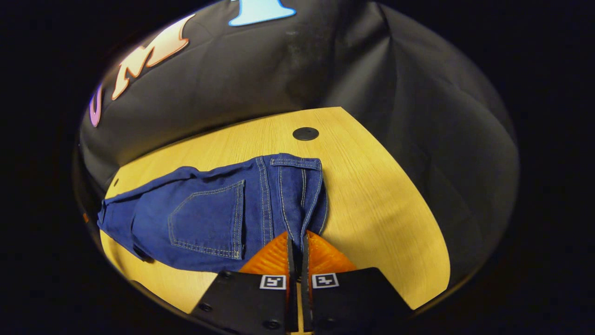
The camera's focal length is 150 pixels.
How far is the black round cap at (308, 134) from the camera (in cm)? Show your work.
True size ≈ 5.9 cm
Opposite edges: (292, 134), (319, 134)
Size in the image = 319 - 292 = 27 px
Distance = focal length × true size / size in the image = 150 × 5.9 / 27 = 32.8 cm
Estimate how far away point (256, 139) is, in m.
0.33
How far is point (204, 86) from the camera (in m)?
0.27
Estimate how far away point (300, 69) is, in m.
0.31
